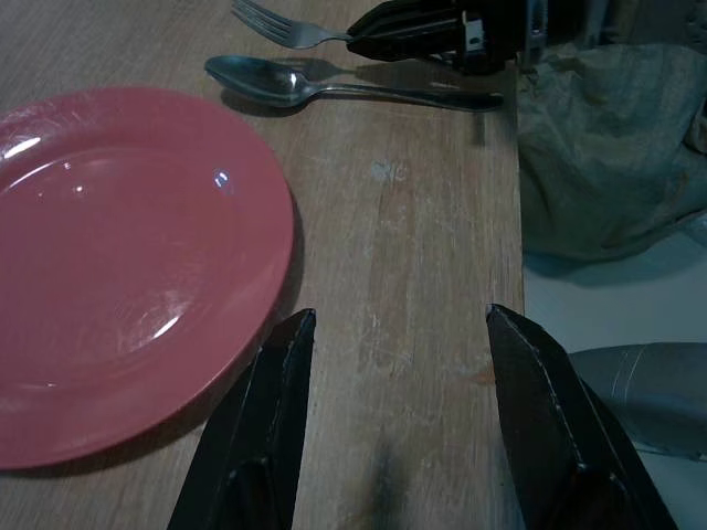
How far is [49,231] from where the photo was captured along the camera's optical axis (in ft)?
0.748

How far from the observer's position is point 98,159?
250 millimetres

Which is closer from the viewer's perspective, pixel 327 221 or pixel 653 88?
pixel 327 221

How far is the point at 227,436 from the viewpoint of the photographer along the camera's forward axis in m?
0.069

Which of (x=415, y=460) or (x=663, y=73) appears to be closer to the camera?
(x=415, y=460)

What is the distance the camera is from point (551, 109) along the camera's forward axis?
0.699m

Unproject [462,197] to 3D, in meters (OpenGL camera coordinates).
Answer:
(0.059, 0.039, -0.251)

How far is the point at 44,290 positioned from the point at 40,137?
89mm

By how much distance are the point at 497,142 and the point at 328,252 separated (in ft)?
0.420

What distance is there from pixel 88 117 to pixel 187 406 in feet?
0.568

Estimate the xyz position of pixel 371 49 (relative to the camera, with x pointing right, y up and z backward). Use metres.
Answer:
(0.009, 0.136, -0.279)

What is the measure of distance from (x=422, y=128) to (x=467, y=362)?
14.5 centimetres

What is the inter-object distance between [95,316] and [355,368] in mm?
123

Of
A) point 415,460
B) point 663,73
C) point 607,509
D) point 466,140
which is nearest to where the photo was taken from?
point 607,509

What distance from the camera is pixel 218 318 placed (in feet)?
0.655

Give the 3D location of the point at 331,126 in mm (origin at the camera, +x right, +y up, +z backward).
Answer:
(-15, 85, -271)

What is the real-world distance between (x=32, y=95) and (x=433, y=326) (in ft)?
0.899

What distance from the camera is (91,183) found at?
9.60 inches

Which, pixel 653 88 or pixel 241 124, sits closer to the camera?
pixel 241 124

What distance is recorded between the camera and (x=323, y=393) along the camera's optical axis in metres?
0.195

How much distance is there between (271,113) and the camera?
0.908ft

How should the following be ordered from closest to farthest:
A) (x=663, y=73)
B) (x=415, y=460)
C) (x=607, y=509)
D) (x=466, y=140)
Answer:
(x=607, y=509) < (x=415, y=460) < (x=466, y=140) < (x=663, y=73)

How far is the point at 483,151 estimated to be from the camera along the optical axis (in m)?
0.267
